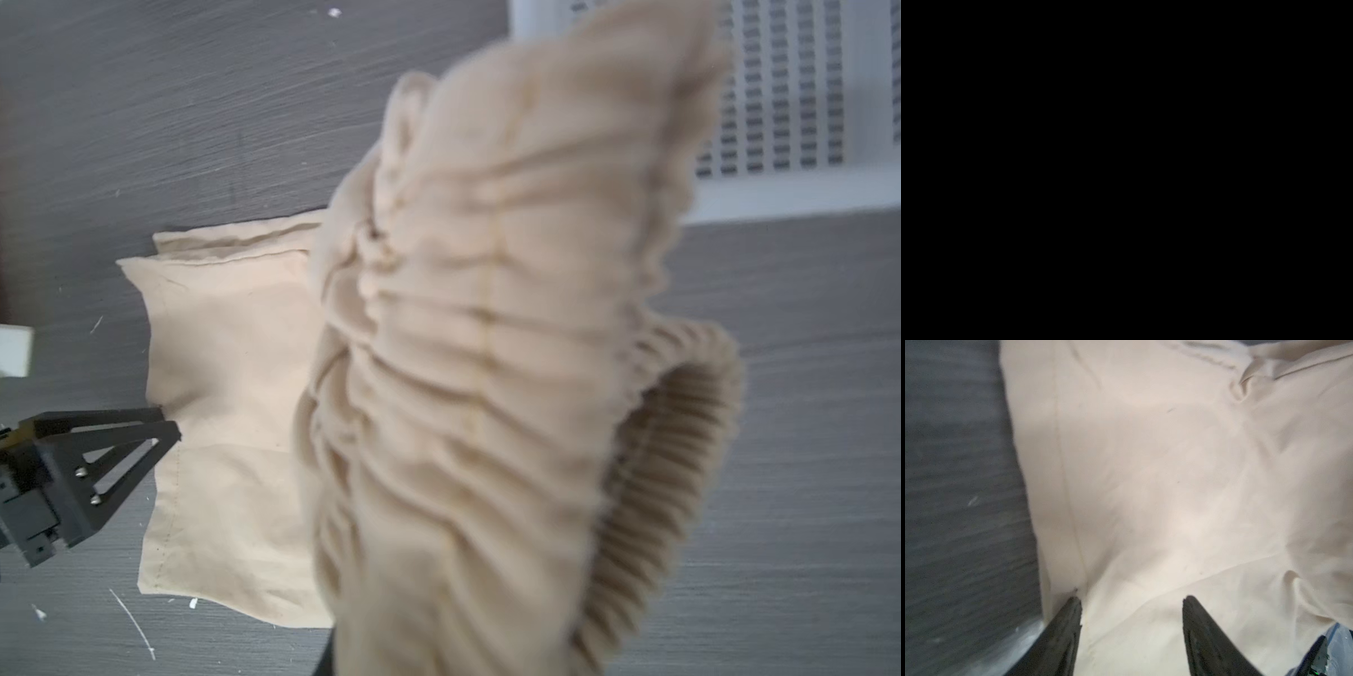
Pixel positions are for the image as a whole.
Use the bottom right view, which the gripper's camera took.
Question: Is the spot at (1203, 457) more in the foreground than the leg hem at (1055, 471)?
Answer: nope

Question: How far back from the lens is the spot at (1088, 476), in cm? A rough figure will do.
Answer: 10 centimetres

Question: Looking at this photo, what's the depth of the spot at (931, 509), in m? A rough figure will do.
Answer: 0.08 metres

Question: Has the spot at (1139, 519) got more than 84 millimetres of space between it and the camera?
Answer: yep

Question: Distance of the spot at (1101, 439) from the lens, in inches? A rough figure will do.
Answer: 4 inches

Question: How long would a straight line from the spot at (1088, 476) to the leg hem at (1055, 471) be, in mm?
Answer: 17 millimetres

